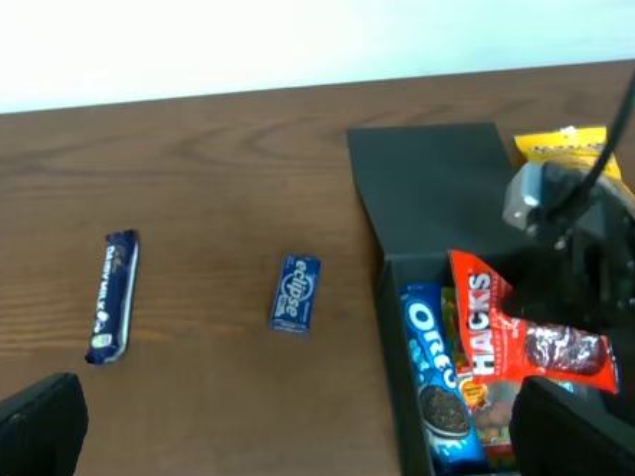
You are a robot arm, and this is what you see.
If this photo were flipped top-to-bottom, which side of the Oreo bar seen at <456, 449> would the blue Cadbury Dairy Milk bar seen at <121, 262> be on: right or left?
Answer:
left
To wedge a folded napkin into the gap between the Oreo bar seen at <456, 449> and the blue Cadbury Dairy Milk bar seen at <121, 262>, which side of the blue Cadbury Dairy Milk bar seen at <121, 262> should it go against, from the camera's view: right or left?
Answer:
right
